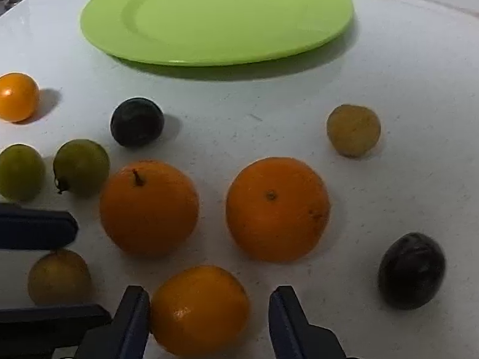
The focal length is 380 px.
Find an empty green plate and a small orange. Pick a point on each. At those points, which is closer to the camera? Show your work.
Empty green plate: at (216, 18), depth ≈ 27.8 cm
Small orange: at (199, 310), depth ≈ 11.5 cm
Depths: 11.5 < 27.8
Closer: small orange
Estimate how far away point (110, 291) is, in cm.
15.1
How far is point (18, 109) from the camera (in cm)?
21.0
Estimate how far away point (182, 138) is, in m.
0.203
